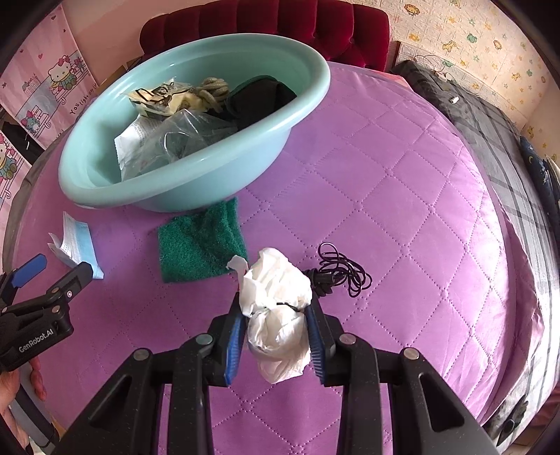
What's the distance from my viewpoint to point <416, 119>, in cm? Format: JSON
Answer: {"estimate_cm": 22.4}
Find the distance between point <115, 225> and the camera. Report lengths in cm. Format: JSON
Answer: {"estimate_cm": 19.3}
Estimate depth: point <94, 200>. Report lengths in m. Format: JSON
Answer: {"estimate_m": 0.091}
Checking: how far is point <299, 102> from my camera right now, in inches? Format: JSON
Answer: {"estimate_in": 4.2}
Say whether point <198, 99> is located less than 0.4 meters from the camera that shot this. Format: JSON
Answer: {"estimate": true}
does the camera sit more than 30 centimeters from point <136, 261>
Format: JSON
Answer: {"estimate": false}
